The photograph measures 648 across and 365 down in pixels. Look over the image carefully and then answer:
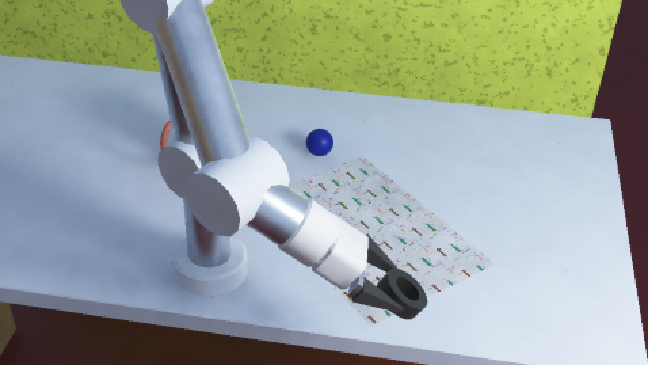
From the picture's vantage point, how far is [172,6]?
0.913 meters

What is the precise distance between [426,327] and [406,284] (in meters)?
0.146

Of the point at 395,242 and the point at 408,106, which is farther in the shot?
the point at 408,106

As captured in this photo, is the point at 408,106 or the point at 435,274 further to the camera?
the point at 408,106

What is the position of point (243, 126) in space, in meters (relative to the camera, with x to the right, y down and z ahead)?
(-0.082, -0.057, 0.915)

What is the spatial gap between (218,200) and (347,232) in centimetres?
14.9

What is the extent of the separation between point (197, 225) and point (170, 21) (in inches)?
10.96

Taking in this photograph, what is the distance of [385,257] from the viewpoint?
0.990m

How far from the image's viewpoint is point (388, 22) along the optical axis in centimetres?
168.9

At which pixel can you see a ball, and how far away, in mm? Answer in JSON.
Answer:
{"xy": [319, 141], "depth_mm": 1364}

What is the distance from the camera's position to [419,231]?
1.255 meters

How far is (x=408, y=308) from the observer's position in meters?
0.946

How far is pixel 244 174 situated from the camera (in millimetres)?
880

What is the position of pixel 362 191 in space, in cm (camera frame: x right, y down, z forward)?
(5.7, 1.4, 132.3)

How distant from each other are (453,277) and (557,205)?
232mm

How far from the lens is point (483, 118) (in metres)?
1.492

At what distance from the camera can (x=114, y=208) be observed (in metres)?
1.275
